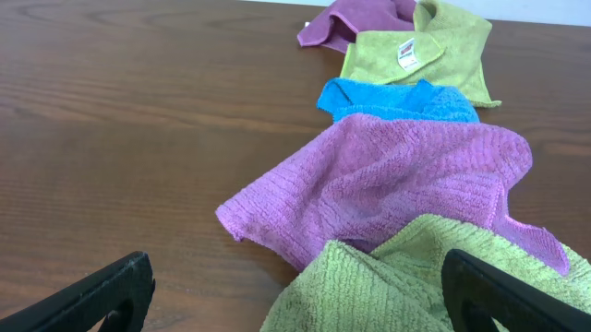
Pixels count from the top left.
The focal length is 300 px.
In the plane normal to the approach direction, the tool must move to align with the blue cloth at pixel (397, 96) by 11.2 cm to the right and 0.4 cm up.
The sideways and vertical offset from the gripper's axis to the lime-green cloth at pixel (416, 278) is 7.1 cm to the right and 6.0 cm down.
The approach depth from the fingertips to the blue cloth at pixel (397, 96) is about 25.6 cm.
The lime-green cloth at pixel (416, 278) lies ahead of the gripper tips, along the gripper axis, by 5.8 cm.
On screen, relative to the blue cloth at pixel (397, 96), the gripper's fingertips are lower.
